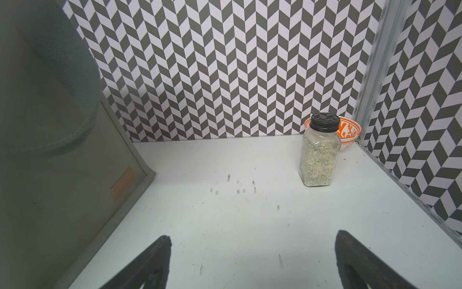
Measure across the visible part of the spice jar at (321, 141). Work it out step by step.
Actual span: about 12.2 cm
Edge pixels: (316, 185), (325, 112)
Span in pixels = sqrt((325 - 316)^2 + (185 - 112)^2) = 74 px
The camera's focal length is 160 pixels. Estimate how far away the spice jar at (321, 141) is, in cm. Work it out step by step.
Distance = focal length * actual span / span in pixels = 160 * 12.2 / 74 = 26.4 cm
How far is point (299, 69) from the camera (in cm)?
41.5
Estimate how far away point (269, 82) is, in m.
0.431
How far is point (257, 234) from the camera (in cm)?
23.6
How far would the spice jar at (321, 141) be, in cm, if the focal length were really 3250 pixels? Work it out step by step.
Distance = focal length * actual span / span in pixels = 3250 * 12.2 / 74 = 535.8 cm
